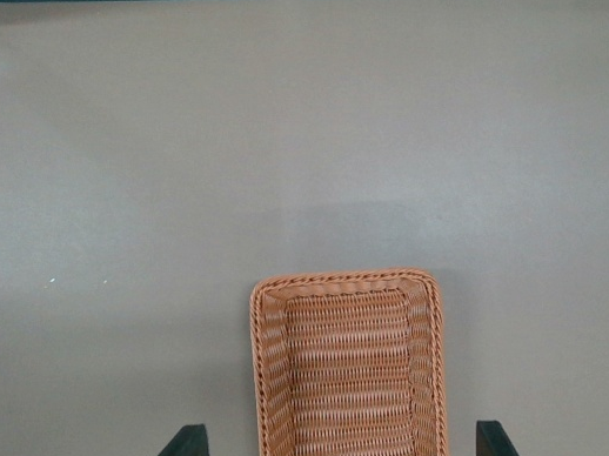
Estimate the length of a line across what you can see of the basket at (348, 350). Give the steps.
Actual size ≈ 24.1 cm
Opposite edges: (258, 407), (443, 395)
Size in the image = √((443 − 258)² + (407 − 395)²) = 185 px
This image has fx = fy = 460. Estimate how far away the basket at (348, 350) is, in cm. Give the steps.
Depth = focal length × actual size ÷ size in the image = 460 × 24.1 ÷ 185 = 59.9 cm
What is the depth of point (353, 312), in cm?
64.3
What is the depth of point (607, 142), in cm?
64.9
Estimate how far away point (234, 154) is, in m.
0.635
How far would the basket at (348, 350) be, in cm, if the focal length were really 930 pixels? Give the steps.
Depth = focal length × actual size ÷ size in the image = 930 × 24.1 ÷ 185 = 121.2 cm
